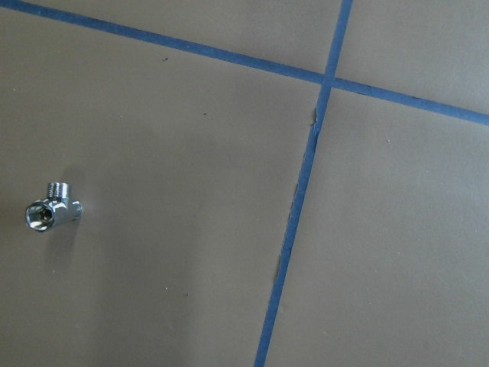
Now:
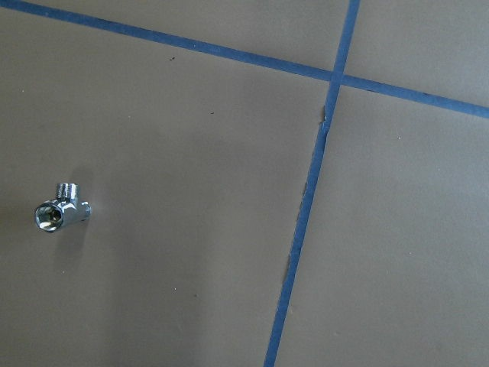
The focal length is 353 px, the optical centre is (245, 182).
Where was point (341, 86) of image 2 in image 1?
[332, 89]
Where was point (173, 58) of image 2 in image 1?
[165, 59]
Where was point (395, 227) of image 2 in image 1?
[384, 228]
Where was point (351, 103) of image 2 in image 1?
[341, 106]
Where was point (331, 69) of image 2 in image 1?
[323, 71]
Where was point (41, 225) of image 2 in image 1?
[32, 225]
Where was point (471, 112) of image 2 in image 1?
[458, 115]
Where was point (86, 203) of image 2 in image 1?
[77, 203]
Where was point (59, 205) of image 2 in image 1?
[50, 204]
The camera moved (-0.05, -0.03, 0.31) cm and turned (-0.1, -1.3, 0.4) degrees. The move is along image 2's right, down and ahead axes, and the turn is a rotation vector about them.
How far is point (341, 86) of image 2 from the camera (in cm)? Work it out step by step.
Match in image 1: (332, 89)
Lens distortion: small
Without the rotation = (332, 89) rotated by (0.1, 1.3, -0.4) degrees = (340, 87)
Shift in x = 340 - 341 = -1 px, too small to triangulate
Depth by eye ≈ 34.3 cm
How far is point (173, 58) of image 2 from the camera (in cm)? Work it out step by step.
Match in image 1: (165, 59)
Lens distortion: small
Without the rotation = (165, 59) rotated by (0.1, 1.3, -0.4) degrees = (172, 59)
Shift in x = 172 - 173 = -1 px, too small to triangulate
Depth by eye ≈ 34.3 cm
